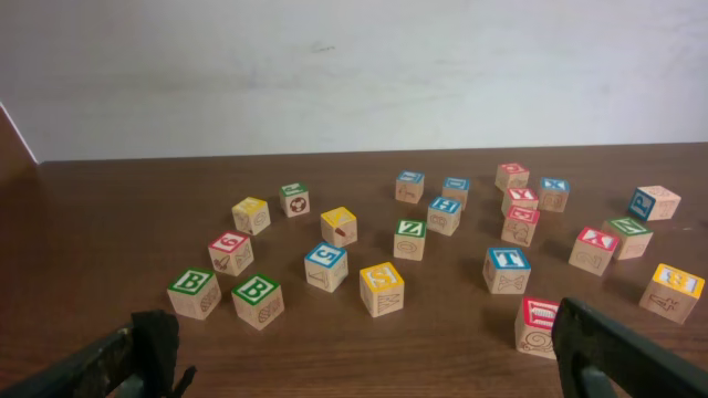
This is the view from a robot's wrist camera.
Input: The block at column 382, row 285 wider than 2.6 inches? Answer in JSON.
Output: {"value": false}
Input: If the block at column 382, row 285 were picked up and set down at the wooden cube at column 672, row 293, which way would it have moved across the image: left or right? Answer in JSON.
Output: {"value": "right"}
